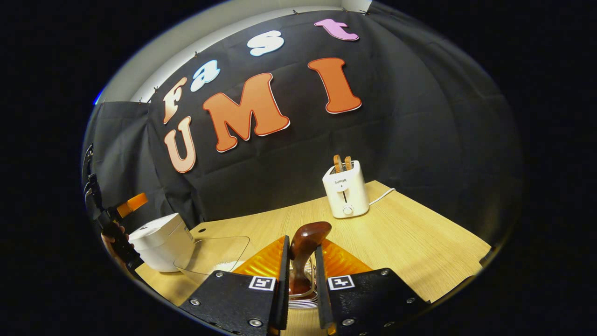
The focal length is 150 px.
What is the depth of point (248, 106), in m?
0.53
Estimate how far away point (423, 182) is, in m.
0.50
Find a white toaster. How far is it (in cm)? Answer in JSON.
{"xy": [346, 189], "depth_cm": 39.9}
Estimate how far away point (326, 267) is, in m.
0.09
